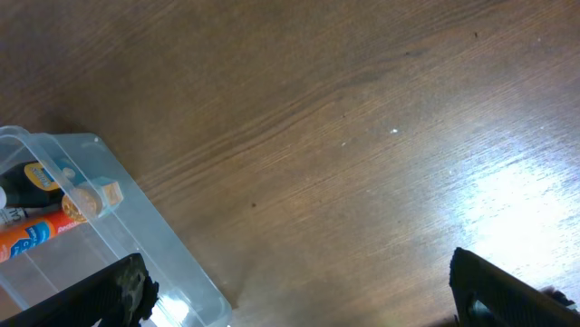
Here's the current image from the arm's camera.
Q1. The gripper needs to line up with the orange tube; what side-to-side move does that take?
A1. 25.8 centimeters left

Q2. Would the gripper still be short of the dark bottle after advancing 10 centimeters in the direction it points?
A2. Yes

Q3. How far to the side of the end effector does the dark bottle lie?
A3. 27.0 centimeters left

